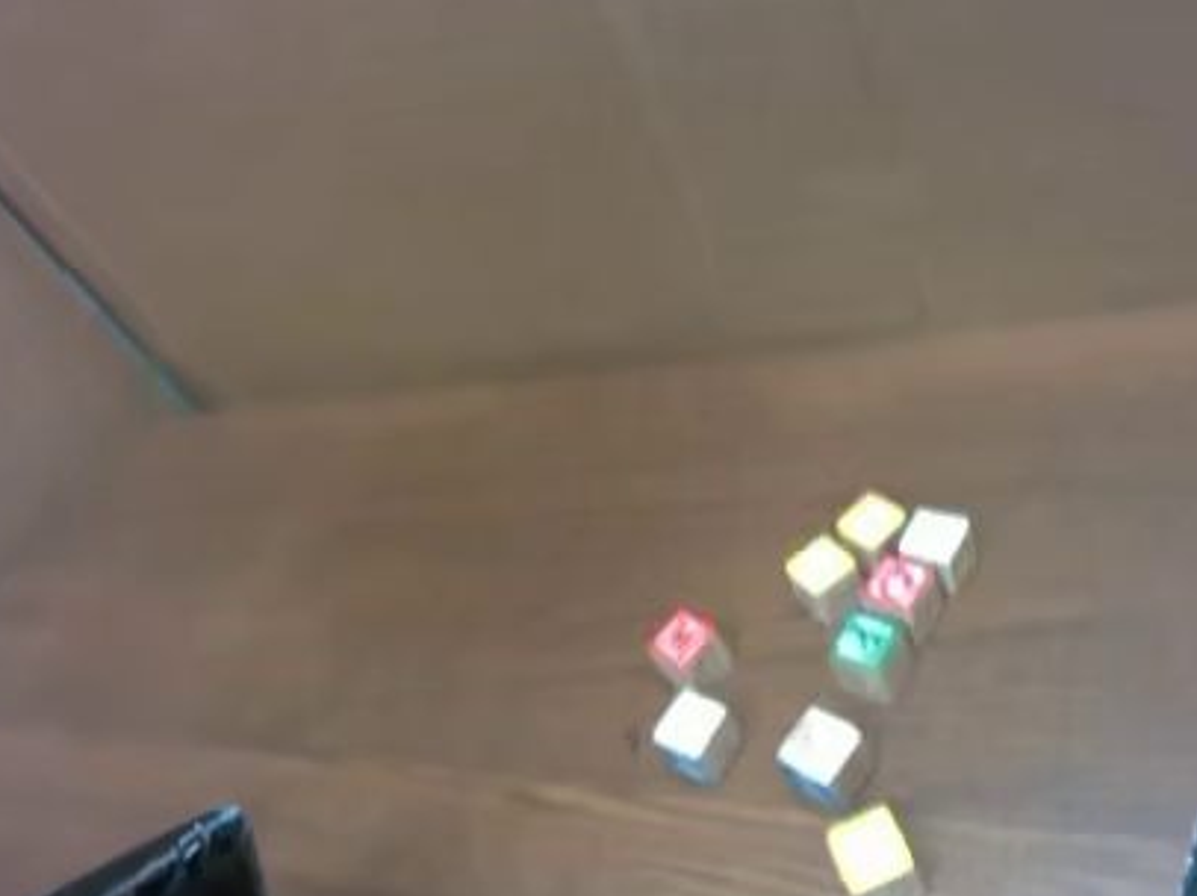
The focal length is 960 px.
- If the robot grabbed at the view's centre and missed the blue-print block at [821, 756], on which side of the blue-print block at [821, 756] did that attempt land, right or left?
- Left
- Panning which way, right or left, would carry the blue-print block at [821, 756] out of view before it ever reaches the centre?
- Left
